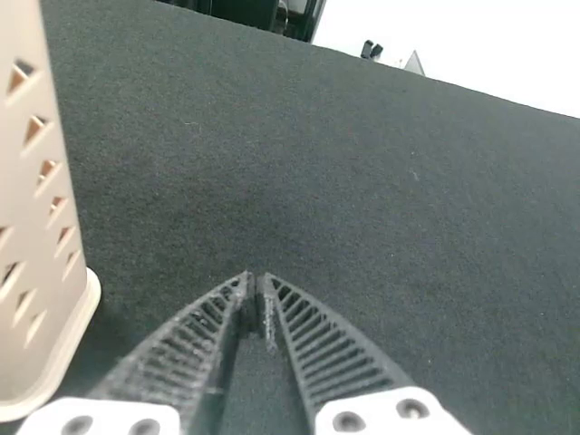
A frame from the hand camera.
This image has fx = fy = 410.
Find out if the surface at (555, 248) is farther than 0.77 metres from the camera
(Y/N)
N.

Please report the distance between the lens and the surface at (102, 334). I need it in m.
0.197 metres.

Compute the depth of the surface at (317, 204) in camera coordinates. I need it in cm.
28.8 centimetres.

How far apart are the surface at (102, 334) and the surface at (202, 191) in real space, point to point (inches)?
4.2 inches.

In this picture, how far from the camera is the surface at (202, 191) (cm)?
26.9 centimetres.

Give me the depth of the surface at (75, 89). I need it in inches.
11.9 inches.

